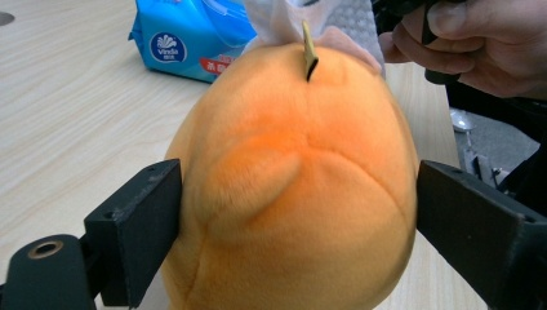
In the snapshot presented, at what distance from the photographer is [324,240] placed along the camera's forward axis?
6.9 centimetres

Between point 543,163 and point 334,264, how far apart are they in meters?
0.430

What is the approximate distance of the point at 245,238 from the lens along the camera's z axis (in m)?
0.071

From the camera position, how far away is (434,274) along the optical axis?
6.74 inches

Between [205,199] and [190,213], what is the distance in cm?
1.1

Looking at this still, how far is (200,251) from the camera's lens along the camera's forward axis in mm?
77

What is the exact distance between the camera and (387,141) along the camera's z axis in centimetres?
7.9

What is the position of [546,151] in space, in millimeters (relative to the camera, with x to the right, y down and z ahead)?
(340, -4, 347)

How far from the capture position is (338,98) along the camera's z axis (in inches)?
3.11

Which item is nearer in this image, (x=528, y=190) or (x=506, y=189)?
(x=528, y=190)

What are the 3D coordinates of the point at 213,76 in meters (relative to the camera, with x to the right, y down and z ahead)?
(-0.058, -0.075, 0.269)

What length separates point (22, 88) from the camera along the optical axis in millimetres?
238

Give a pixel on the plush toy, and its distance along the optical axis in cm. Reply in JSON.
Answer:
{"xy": [297, 187], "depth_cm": 7.1}

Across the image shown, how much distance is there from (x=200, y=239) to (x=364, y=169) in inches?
1.90

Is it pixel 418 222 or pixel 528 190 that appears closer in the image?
pixel 418 222

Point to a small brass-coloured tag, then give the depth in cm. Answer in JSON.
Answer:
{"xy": [310, 54], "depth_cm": 8.2}

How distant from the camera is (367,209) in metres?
0.073

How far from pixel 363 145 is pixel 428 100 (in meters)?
0.301

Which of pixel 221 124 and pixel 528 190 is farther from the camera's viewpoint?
pixel 528 190
